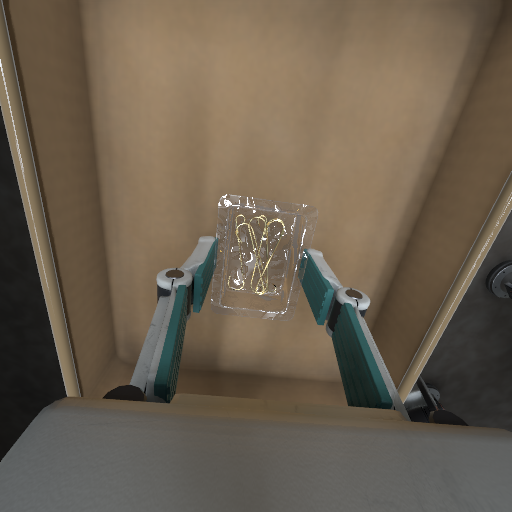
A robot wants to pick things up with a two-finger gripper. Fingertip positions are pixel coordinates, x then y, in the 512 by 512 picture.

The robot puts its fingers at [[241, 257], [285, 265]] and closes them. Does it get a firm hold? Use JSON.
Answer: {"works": true}

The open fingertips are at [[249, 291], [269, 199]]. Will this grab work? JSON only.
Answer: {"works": true}

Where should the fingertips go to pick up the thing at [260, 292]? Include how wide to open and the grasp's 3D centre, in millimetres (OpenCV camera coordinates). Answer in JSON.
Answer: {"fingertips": [[238, 246], [281, 252]], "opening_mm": 36, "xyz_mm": [3, -5, 210]}

